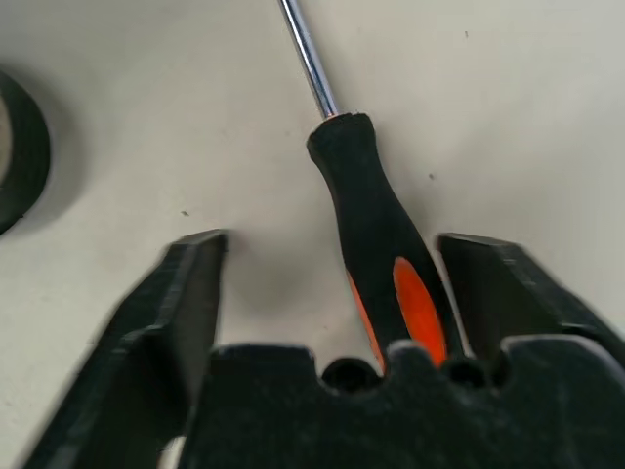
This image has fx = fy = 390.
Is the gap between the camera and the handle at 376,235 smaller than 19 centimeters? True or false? True.
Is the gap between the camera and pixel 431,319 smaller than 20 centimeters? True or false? True.
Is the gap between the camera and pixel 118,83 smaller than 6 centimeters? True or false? False.
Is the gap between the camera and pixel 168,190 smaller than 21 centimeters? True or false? True.
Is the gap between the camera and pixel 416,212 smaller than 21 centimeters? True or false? True.
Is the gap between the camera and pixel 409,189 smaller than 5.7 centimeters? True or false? False.
